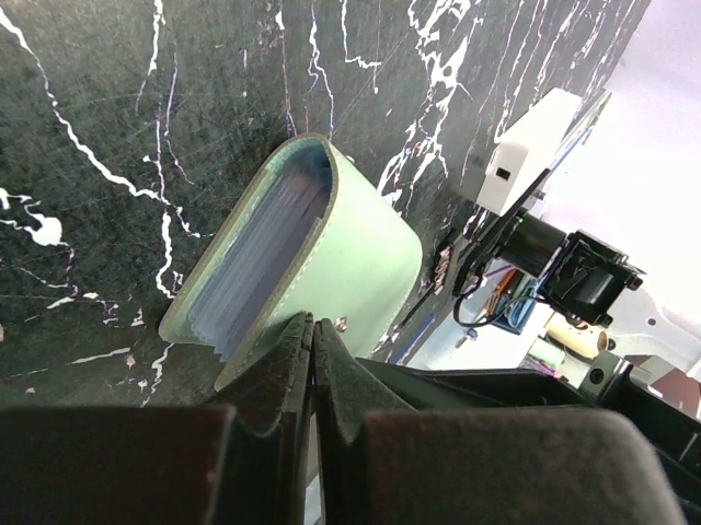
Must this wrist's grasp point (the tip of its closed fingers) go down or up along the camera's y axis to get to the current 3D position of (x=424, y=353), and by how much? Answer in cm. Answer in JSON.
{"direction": "down", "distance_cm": 10.2}

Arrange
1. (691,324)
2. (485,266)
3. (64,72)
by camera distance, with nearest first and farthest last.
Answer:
(64,72)
(691,324)
(485,266)

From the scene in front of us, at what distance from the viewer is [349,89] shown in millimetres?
149

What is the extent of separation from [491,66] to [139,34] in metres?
0.202

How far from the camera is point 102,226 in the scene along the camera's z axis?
0.098m

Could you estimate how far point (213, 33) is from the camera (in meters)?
0.095

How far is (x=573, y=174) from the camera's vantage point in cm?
80.9

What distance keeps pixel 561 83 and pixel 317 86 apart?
347mm

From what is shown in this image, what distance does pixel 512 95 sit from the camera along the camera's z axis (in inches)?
12.03

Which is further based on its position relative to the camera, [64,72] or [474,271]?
[474,271]

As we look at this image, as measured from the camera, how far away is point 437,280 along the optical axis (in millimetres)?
411

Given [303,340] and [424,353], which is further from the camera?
[424,353]

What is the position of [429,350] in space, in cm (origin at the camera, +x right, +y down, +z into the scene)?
(10.7, 12.0, 65.4)

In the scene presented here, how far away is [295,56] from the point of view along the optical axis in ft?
0.393

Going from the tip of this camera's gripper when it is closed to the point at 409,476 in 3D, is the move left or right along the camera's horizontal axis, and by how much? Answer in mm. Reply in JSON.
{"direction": "right", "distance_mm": 17}

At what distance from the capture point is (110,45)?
7.9 centimetres

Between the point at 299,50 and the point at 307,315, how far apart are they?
0.232 ft

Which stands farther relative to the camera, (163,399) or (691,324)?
(691,324)

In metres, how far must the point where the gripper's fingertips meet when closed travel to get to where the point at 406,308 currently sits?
0.253

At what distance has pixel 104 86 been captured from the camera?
0.082 meters

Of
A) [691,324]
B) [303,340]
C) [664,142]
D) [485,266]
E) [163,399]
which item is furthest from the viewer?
[664,142]

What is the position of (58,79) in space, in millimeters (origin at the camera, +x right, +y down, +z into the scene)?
(-48, -30, 75)

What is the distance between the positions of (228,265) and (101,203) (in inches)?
1.78

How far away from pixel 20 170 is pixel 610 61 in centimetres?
65.5

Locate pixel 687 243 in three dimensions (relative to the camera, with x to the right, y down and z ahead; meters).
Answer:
(0.518, -0.029, 0.761)

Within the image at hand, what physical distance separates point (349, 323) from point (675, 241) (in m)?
0.799

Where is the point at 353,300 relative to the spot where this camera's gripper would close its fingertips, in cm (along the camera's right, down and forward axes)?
(1.4, -0.7, 0.2)
